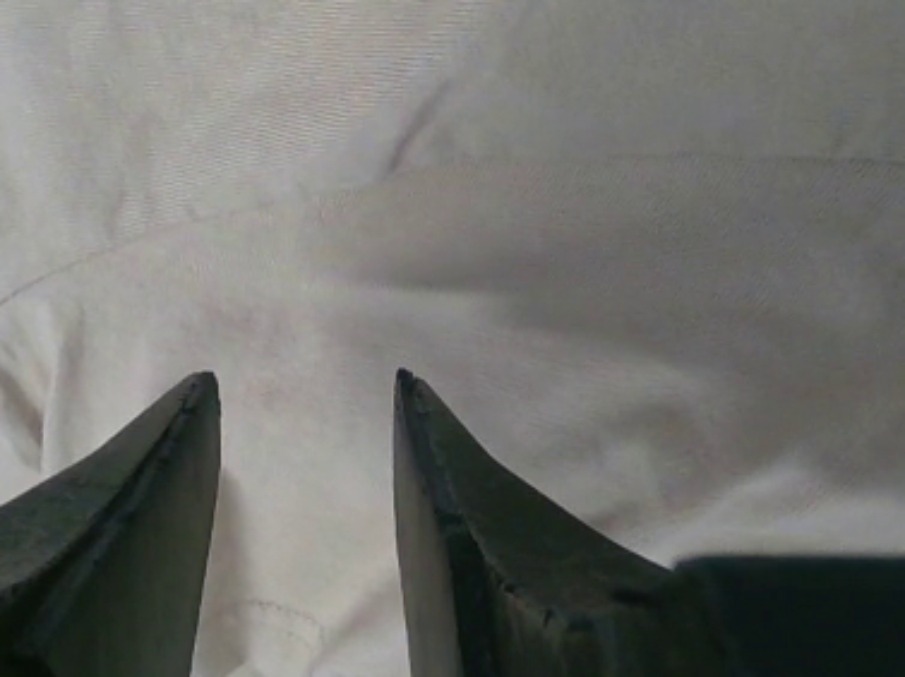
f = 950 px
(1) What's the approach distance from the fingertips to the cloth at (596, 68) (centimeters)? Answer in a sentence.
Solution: For the fingertips to be even with the cloth at (596, 68), the arm must advance 3.2 cm.
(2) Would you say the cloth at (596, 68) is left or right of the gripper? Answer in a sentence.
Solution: The lateral correction needed for the cloth at (596, 68) is to the right.
